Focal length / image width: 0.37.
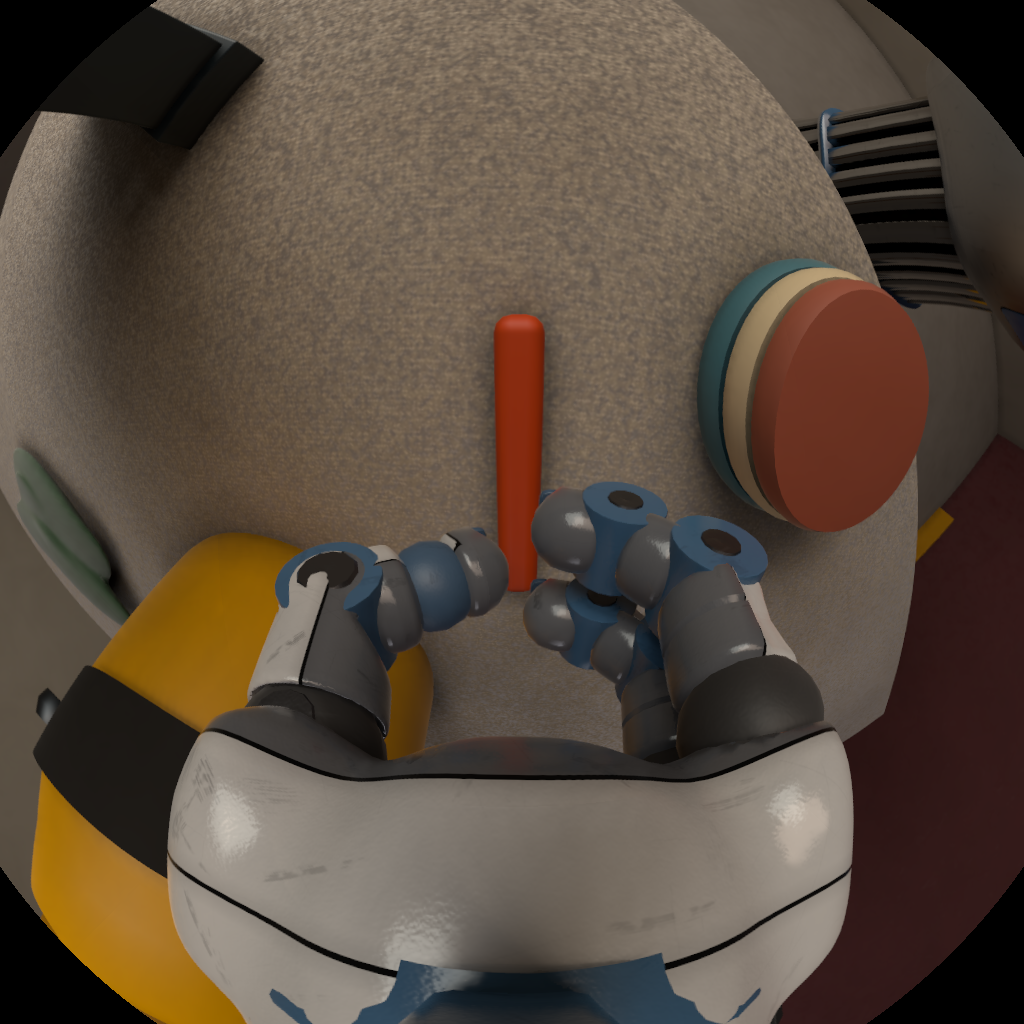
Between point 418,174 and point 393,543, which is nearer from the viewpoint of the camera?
point 418,174

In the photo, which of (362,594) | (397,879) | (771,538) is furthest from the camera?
(771,538)

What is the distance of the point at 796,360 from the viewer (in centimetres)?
10.7

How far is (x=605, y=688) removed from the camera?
29.3 cm

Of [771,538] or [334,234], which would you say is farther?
[771,538]

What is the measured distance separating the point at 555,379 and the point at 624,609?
0.372ft

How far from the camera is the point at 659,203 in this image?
12.1cm

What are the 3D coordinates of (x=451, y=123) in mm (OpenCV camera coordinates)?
(-27, -175, 102)

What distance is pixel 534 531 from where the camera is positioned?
0.297ft

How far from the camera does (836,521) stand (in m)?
0.14

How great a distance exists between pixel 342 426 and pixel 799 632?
39.9 cm

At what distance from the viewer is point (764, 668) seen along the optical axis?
0.04 m

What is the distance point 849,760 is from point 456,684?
5.598 feet

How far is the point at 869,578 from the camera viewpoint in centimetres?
23.4

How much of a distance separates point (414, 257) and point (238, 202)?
11.6cm

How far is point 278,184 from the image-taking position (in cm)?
11.0

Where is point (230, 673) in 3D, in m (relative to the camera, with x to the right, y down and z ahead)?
(-0.136, 0.078, 0.134)

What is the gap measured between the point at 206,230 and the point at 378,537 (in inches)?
8.60

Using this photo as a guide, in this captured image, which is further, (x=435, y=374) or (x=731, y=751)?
(x=435, y=374)

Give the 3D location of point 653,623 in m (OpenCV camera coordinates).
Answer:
(0.032, 0.025, 0.079)

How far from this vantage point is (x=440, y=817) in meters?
0.02

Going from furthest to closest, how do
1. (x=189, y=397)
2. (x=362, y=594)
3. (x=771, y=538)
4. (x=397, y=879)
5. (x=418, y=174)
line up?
1. (x=771, y=538)
2. (x=189, y=397)
3. (x=418, y=174)
4. (x=362, y=594)
5. (x=397, y=879)

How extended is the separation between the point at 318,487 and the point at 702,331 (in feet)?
0.73
